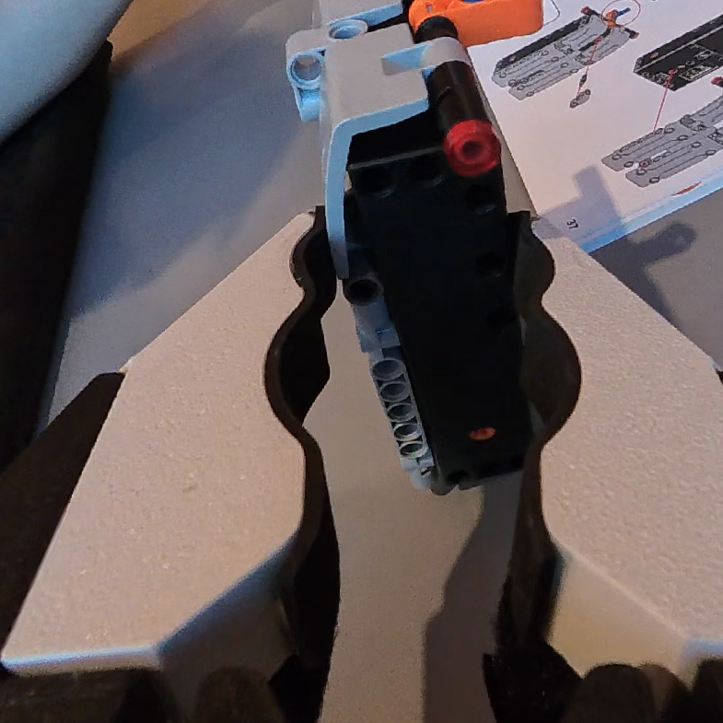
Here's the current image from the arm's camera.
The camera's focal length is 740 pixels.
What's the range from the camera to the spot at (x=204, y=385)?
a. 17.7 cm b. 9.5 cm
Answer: b
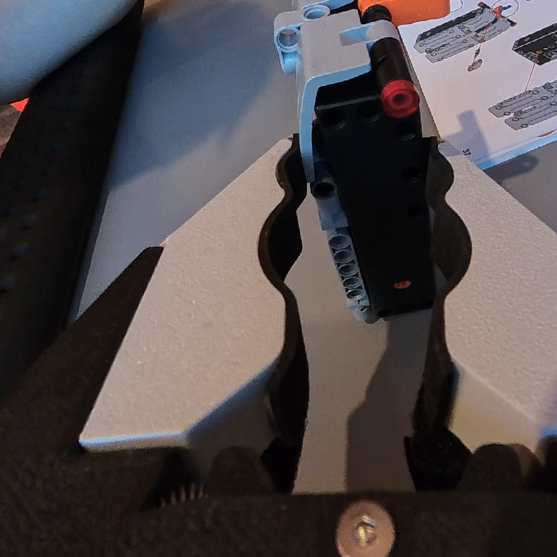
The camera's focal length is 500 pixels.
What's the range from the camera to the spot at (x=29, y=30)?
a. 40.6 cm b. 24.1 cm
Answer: a
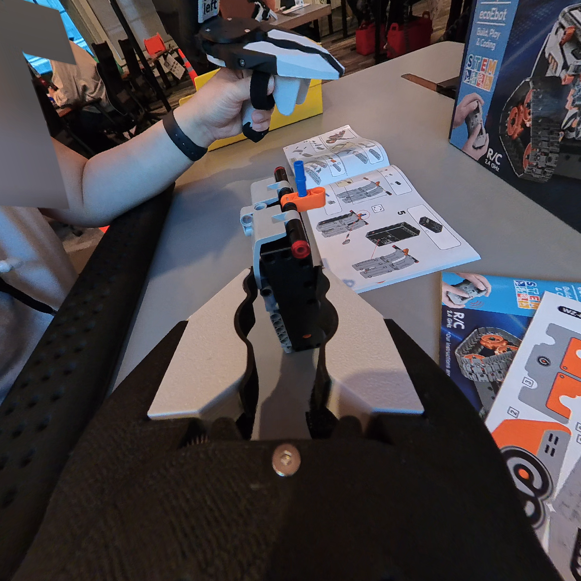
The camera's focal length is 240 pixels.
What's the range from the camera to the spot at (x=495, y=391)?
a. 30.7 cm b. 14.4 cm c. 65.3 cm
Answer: b
